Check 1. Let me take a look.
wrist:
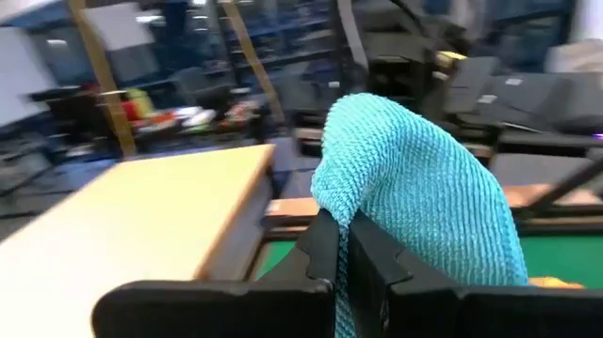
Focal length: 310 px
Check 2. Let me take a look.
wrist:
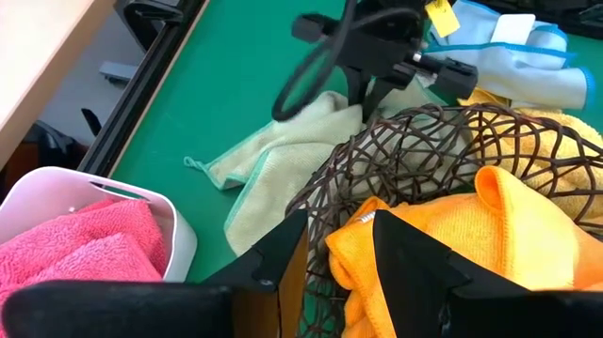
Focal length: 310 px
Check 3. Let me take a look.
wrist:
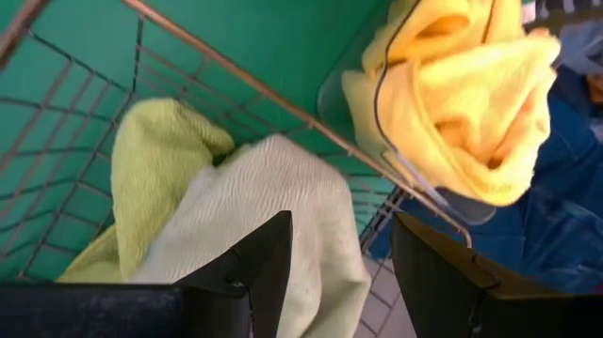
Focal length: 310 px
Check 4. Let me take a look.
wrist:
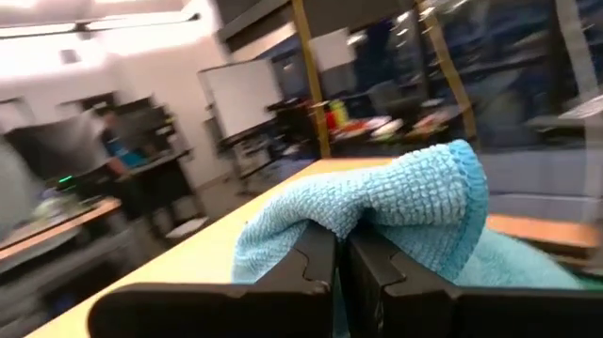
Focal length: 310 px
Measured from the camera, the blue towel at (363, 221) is 0.09 metres away.
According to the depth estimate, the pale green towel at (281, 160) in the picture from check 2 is 0.30 metres from the camera.
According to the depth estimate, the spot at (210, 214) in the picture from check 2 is 0.33 metres from the camera.
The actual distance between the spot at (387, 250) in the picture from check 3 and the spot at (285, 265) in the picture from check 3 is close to 0.28 metres.
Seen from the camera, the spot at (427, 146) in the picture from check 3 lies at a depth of 0.21 metres.
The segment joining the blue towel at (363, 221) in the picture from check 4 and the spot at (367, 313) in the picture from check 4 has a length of 0.03 metres.
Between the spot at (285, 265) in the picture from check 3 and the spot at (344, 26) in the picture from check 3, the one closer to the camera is the spot at (285, 265) in the picture from check 3.
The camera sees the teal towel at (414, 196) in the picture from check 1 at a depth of 0.11 metres.
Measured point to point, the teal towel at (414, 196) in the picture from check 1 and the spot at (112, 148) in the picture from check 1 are 2.40 metres apart.
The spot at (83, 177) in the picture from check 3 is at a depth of 0.23 metres.
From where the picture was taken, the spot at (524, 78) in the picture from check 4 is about 2.62 metres away.
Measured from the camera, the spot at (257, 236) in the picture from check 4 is 0.11 metres away.
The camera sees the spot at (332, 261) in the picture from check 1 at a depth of 0.07 metres.
